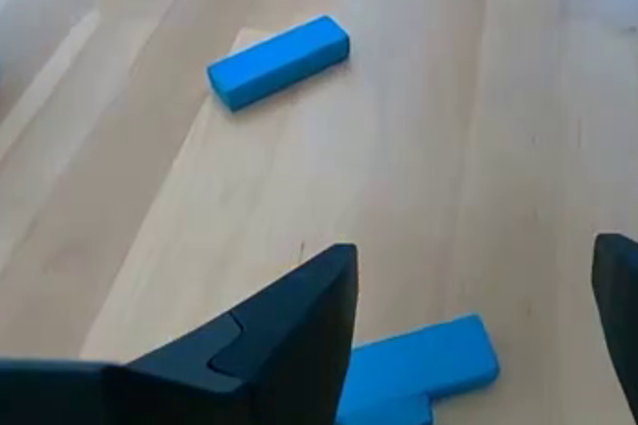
Q: Which direction, right or left, would a robot push the blue bar to get it to the notched blue block located at (421, 365)?
A: right
Q: Answer down or up: on screen, which way is the notched blue block located at (421, 365) from the blue bar?
A: down
Q: Hey, can you tell me if the blue bar is narrower than 6 centimeters?
A: yep
